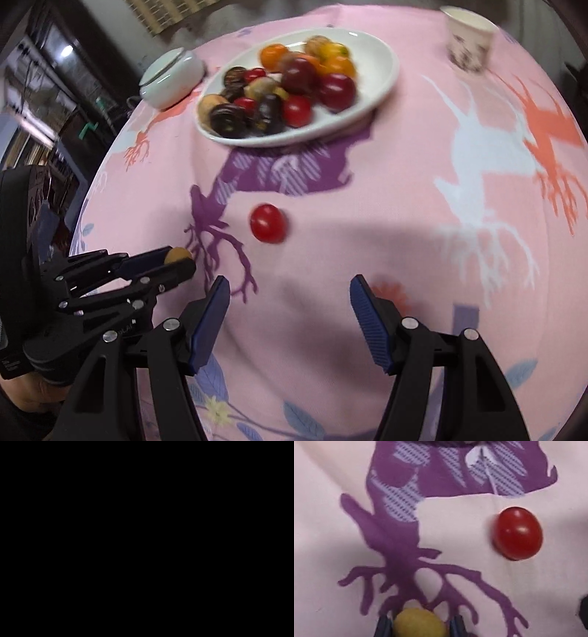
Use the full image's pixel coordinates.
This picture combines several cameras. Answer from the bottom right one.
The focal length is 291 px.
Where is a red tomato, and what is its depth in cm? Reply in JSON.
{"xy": [518, 533], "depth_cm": 15.2}
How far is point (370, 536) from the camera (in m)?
0.156
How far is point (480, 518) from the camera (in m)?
0.177
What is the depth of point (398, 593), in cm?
15.4
